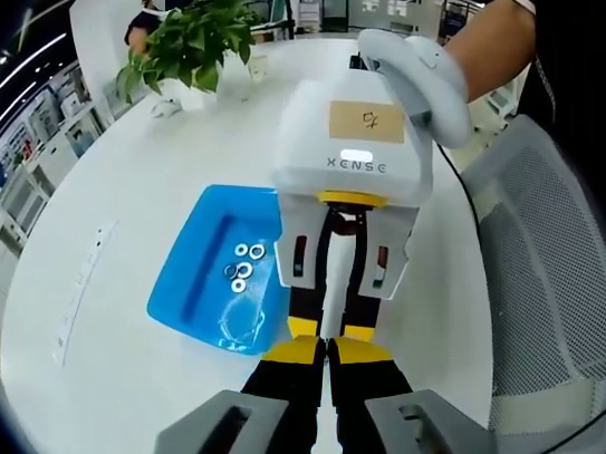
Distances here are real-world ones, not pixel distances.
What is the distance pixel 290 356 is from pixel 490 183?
0.38 metres

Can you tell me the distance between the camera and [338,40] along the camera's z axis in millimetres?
1173

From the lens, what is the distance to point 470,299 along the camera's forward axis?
0.20 metres

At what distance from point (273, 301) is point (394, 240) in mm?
115

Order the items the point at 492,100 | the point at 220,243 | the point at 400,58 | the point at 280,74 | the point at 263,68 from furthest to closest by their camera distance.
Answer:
the point at 492,100 → the point at 280,74 → the point at 263,68 → the point at 220,243 → the point at 400,58

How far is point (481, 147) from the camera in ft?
5.00

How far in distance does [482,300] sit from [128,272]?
457 mm

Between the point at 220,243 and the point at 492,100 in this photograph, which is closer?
the point at 220,243

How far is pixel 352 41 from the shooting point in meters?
1.15

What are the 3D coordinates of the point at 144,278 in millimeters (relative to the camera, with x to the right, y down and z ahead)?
(-213, 66, 258)

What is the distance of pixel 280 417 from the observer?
1.84 inches

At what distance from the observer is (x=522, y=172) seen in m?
0.22

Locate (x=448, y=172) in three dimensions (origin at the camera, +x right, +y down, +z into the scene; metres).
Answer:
(0.237, -0.092, 0.328)

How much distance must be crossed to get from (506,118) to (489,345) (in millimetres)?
2058

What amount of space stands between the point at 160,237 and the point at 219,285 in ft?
0.45

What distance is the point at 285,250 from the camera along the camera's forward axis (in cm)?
15.1

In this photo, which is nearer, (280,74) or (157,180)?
(157,180)

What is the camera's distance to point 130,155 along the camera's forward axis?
0.47m

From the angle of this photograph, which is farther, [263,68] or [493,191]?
[263,68]

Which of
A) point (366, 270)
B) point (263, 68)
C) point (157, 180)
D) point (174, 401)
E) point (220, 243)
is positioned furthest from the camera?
point (263, 68)

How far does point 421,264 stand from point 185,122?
2.014 ft

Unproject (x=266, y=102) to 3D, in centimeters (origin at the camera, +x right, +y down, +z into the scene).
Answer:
(-9.7, -31.1, 52.6)

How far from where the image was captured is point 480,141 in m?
1.59
